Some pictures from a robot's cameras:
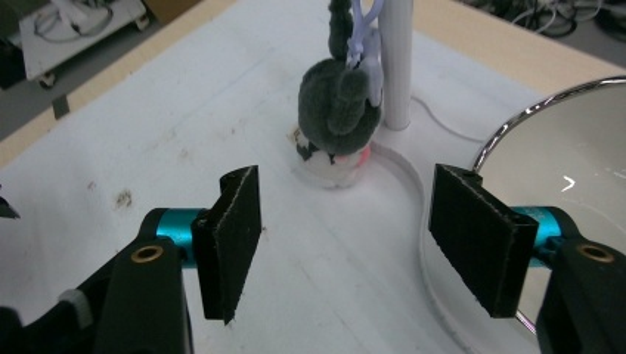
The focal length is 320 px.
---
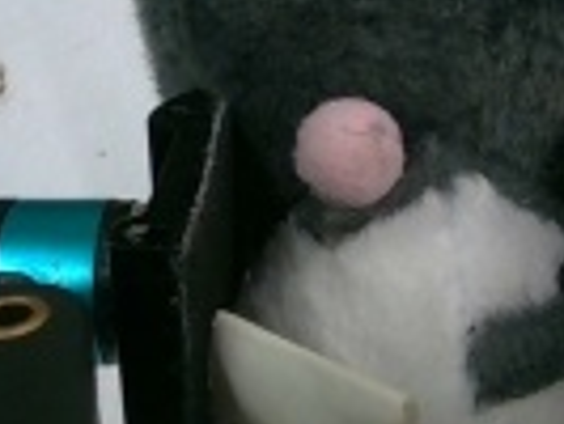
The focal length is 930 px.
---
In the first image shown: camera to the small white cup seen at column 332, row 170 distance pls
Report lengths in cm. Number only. 24.0
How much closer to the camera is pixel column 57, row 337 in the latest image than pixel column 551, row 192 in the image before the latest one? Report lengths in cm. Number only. 13.3
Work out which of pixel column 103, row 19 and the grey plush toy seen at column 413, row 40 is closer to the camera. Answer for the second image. grey plush toy seen at column 413, row 40
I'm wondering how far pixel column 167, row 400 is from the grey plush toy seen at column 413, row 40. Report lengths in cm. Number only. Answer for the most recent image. 3.7
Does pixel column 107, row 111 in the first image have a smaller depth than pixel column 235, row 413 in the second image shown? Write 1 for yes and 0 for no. 0
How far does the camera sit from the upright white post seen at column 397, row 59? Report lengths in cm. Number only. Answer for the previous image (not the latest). 20.7
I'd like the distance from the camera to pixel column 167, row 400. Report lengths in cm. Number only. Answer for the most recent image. 7.7
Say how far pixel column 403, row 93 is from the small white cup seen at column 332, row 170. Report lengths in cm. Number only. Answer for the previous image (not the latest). 7.6
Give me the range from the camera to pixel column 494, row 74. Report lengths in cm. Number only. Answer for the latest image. 8.4
